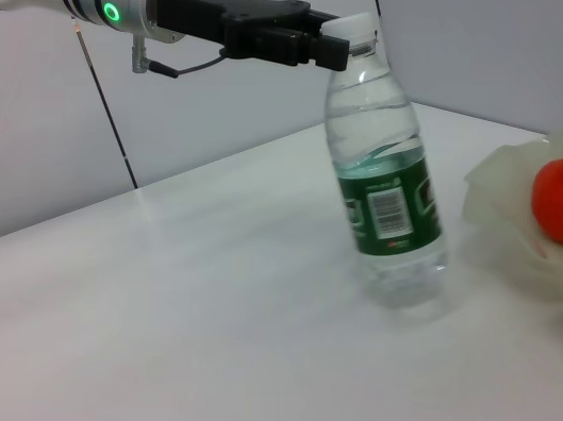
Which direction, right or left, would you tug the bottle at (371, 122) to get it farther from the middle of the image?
right

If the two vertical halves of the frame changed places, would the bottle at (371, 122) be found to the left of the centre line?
yes

